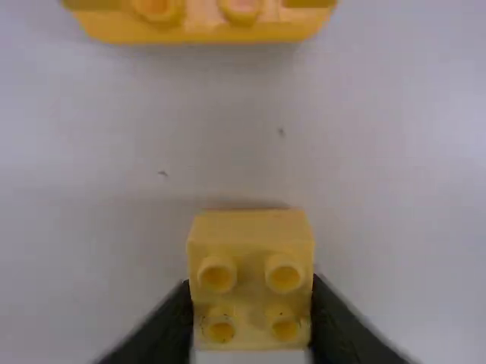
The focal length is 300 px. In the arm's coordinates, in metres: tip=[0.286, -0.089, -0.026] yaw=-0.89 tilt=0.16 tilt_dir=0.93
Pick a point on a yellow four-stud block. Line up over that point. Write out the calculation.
Yellow four-stud block: pixel (250, 258)
Spot straight below the gripper: (251, 292)
Gap right in the image ~ 0.001 m
Gap up in the image ~ 0.022 m
Image right, in the arm's axes = (cos(yaw), sin(yaw)) = (cos(-0.89), sin(-0.89)) = (0.629, -0.777)
Image up, in the arm's axes = (-sin(yaw), cos(yaw)) = (0.777, 0.629)
Move = gap right * image right + gap up * image up = 0.001 * (0.629, -0.777) + 0.022 * (0.777, 0.629) = (0.018, 0.013) m
Target = tip + move = (0.286, -0.089) + (0.018, 0.013) = (0.304, -0.076) m
Length of the move = sqrt(0.018**2 + 0.013**2) = 0.022 m
Lined up to begin with (within 0.02 m)? 0.022 >= 0.02, so no
